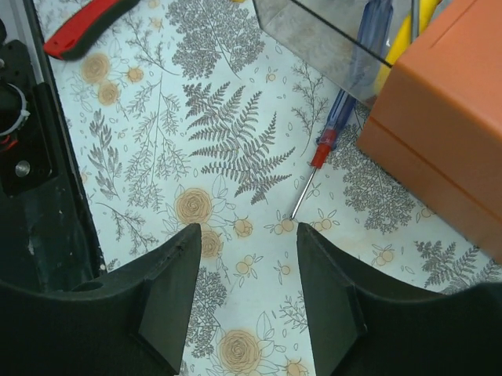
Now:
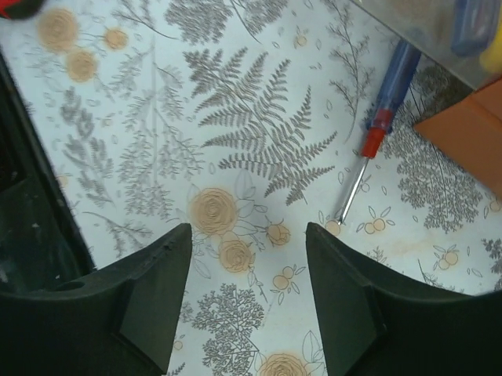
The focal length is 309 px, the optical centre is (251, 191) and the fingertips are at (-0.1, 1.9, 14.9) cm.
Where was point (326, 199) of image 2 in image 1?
[283, 201]
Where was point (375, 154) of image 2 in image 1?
[321, 165]
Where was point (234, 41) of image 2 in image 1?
[221, 77]
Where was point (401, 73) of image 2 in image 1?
[344, 102]
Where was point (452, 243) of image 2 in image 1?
[389, 243]
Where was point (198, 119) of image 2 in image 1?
[189, 134]
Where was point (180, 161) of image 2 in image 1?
[172, 166]
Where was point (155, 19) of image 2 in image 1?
[165, 61]
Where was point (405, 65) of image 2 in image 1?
[347, 96]
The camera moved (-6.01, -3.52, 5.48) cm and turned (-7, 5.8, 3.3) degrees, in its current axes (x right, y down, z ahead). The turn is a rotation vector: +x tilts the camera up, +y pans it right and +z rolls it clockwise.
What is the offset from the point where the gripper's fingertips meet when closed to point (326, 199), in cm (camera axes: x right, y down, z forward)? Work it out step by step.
Match in image 1: (283, 201)
Lens distortion: small
Without the rotation = (283, 201) rotated by (7, -5.8, -3.3) degrees = (251, 162)
Shift in x = 251 − 326 = -75 px
Pixels from centre = 251 − 251 = 0 px
Depth = (focal length × move right − pixels from centre × move ahead) ÷ shift = (309 × (-6.01) − 0 × 5.48) ÷ (-75) = (-1857.09 − 0) ÷ (-75) = -1857.09 ÷ (-75) = 24.8 cm
Right of the camera = (x − centre x) × depth ÷ focal length = (326 − 251) × 24.8 ÷ 309 = 6.0 cm
Down from the camera = (y − centre y) × depth ÷ focal length = (199 − 191) × 24.8 ÷ 309 = 0.6 cm
From the fingertips = (right, down, depth) − fingertips = (6.0, 0.6, 24.8) − (-0.1, 1.9, 14.9) = (6.1, -1.3, 9.9) cm
Between the fingers? no
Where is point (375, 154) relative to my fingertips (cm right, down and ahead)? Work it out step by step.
Match in image 1: (321, 165)
Lens distortion: small
Without the rotation = (321, 165) rotated by (7, -5.8, -3.3) degrees = (287, 124)
Shift in x = 287 − 375 = -88 px
Pixels from centre = 287 − 251 = 36 px
Depth = (focal length × move right − pixels from centre × move ahead) ÷ shift = (309 × (-6.01) − 36 × 5.48) ÷ (-88) = (-1857.09 − 197.28) ÷ (-88) = -2054.37 ÷ (-88) = 23.3 cm
Right of the camera = (x − centre x) × depth ÷ focal length = (375 − 251) × 23.3 ÷ 309 = 9.4 cm
Down from the camera = (y − centre y) × depth ÷ focal length = (154 − 191) × 23.3 ÷ 309 = -2.8 cm
From the fingertips = (right, down, depth) − fingertips = (9.4, -2.8, 23.3) − (-0.1, 1.9, 14.9) = (9.5, -4.7, 8.4) cm
Between the fingers? no
